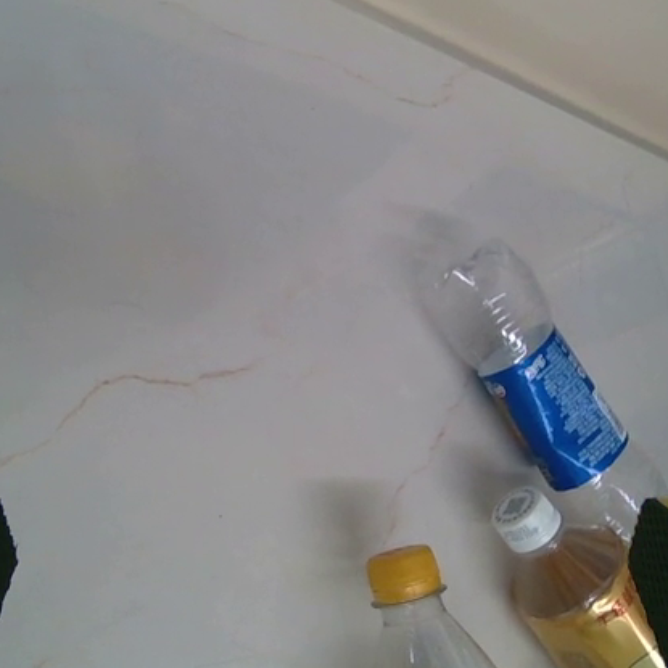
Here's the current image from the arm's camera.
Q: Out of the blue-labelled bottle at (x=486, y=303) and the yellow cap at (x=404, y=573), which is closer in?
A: The yellow cap.
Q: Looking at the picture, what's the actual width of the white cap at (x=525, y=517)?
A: Around 3.0 centimeters.
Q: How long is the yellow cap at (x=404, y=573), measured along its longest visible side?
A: Around 2.8 centimeters.
